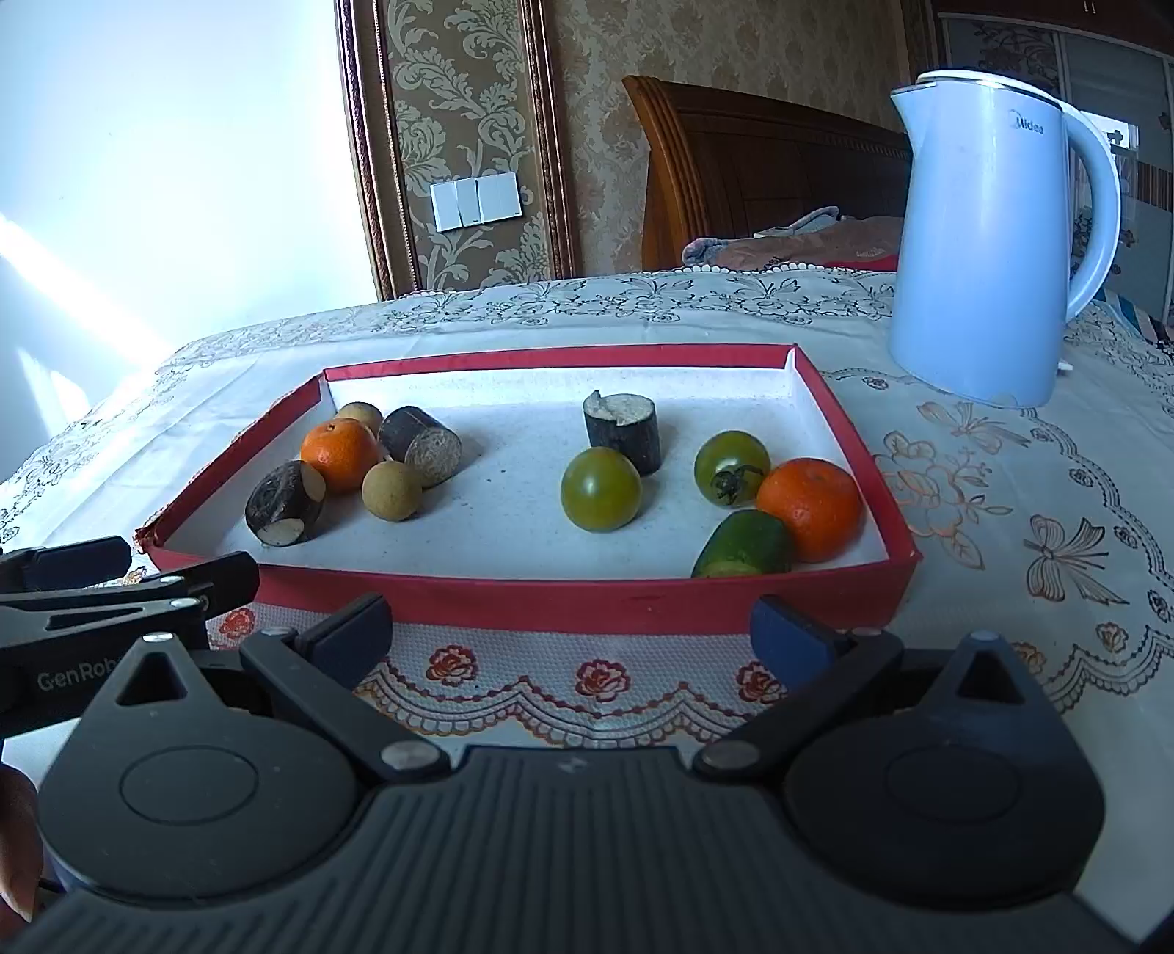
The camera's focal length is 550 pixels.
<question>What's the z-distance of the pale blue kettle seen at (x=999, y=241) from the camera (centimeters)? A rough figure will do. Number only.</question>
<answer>25</answer>
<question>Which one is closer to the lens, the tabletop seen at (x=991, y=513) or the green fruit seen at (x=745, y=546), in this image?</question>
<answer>green fruit</answer>
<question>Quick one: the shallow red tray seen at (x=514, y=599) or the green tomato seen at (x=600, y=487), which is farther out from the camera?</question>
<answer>green tomato</answer>
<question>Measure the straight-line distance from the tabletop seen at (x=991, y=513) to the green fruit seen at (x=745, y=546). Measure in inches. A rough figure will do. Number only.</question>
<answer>6</answer>
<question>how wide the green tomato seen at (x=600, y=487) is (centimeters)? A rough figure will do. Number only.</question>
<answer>3</answer>
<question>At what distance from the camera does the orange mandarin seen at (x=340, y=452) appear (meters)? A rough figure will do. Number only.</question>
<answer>0.26</answer>
